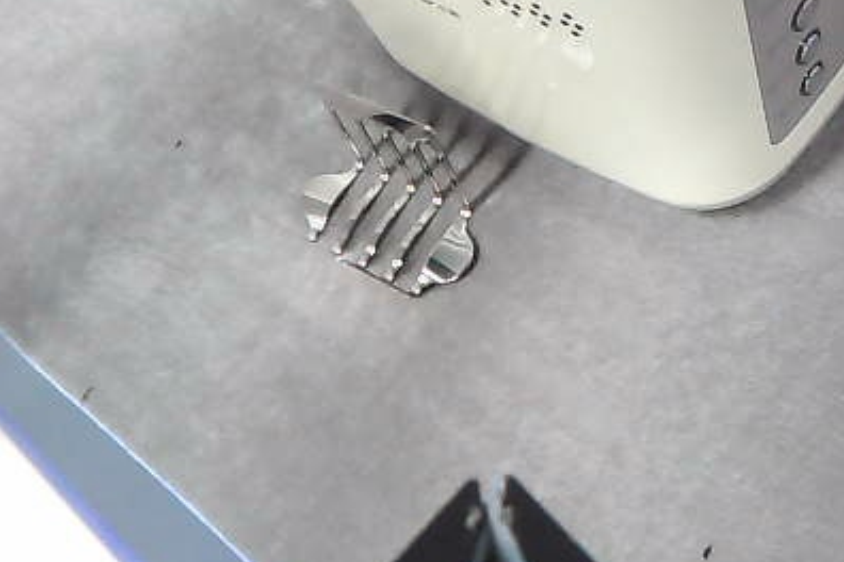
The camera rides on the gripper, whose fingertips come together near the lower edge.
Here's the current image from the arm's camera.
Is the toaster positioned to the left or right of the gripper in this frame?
right
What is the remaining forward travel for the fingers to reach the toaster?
about 21.0 cm
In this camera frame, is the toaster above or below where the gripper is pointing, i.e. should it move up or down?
up
